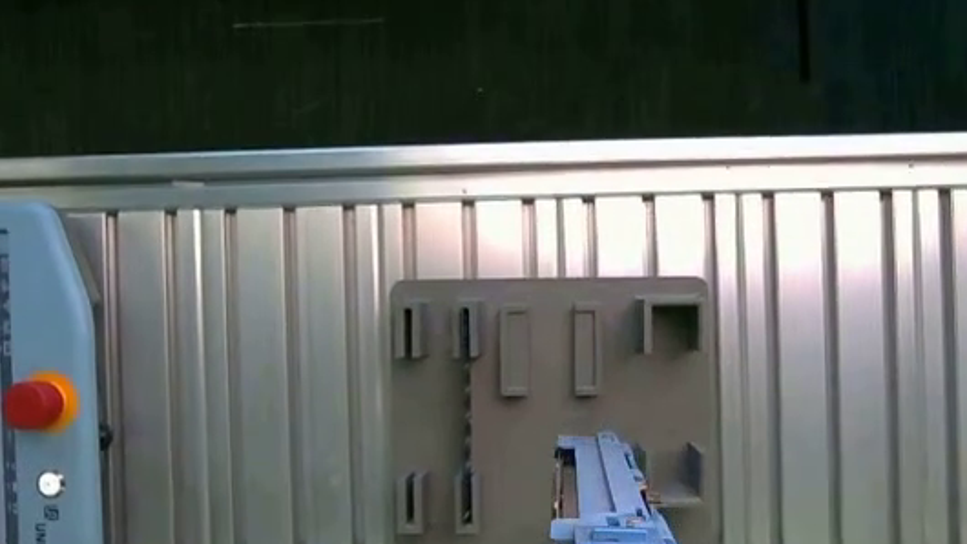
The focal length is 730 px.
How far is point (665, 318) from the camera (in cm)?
46.7
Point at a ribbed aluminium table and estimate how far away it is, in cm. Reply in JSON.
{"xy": [896, 413], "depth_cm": 47.9}
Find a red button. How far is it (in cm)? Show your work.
Position in the image: (31, 404)
Opposite edges: (33, 380), (33, 429)
Size in pixels = 429 − 380 = 49 px
Actual size ≈ 2.9 cm
Depth = focal length × actual size / size in pixels = 730 × 2.9 / 49 = 43.2 cm
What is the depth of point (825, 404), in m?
0.479
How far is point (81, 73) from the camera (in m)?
1.263
